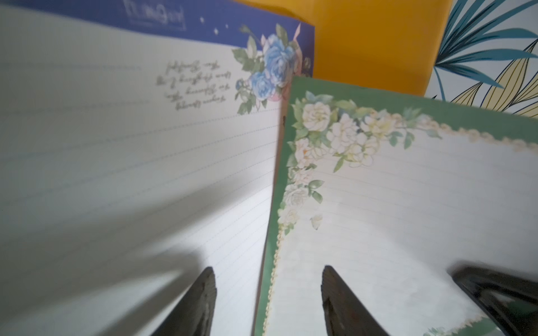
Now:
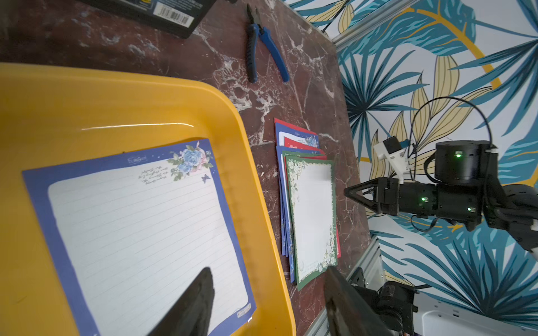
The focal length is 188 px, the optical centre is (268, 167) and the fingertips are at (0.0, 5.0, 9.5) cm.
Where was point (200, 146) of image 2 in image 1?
[299, 38]
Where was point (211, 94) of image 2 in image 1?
out of view
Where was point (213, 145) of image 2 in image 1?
[318, 48]
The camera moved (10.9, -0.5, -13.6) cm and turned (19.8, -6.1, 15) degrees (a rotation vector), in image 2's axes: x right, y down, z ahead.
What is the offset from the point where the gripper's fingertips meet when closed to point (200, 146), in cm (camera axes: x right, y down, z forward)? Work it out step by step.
Match in image 1: (299, 38)
Lens distortion: small
Corrected for the turn = (299, 38) rotated by (-19.8, 6.1, -15) degrees = (291, 111)
Parallax in x = 291 - 200 = 91 px
Pixels from centre = 291 - 268 = 23 px
Depth = (focal length · move right - pixels from centre · move ahead) / parallax = (188 · 10.9 - 23 · (-13.6)) / 91 = (2049.2 - (-312.8)) / 91 = 2362 / 91 = 26.0 cm
Right of the camera ≈ -9.4 cm
Down from the camera ≈ -2.7 cm
From the fingertips = (right, down, depth) - fingertips = (-9.4, -2.7, 26.0) - (0.0, 5.0, 9.5) = (-9.4, -7.7, 16.5) cm
Between the fingers? no
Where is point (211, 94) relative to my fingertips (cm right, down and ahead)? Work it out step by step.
Match in image 1: out of view, so can't triangulate
Estimated depth ≈ 21.3 cm
Right of the camera ≈ -6.4 cm
Down from the camera ≈ -7.7 cm
From the fingertips = (right, down, depth) - fingertips = (-6.4, -7.7, 21.3) - (0.0, 5.0, 9.5) = (-6.4, -12.7, 11.8) cm
Between the fingers? no
